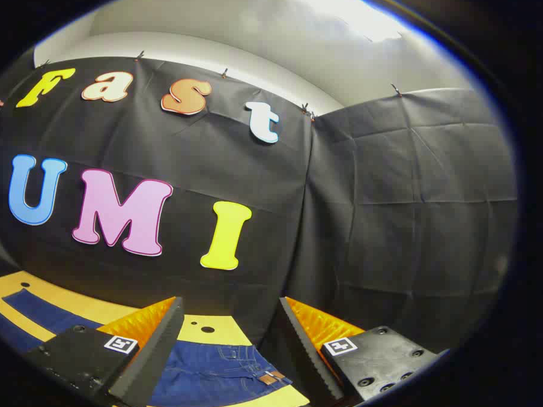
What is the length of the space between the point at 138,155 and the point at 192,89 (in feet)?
2.043

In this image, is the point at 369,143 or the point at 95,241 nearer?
the point at 95,241

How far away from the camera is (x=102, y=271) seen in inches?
19.40

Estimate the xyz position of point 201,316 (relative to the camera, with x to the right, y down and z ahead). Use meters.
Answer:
(-0.276, 0.558, 0.657)

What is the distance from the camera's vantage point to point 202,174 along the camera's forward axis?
801mm

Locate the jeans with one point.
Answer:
(211, 370)

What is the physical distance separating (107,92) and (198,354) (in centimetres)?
138.9

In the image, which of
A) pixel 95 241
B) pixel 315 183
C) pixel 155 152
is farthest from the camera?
pixel 315 183

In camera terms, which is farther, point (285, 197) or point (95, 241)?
point (285, 197)

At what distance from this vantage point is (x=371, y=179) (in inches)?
32.23

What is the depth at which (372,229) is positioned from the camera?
74.6cm

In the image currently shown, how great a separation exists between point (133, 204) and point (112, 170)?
20.0cm

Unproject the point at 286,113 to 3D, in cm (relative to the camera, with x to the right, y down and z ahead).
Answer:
(13.4, -70.8, 120.3)

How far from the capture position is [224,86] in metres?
1.066

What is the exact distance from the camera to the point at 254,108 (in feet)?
3.517

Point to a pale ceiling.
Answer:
[265,34]

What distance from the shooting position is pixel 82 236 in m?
0.456

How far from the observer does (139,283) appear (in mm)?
579

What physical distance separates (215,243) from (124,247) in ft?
1.258
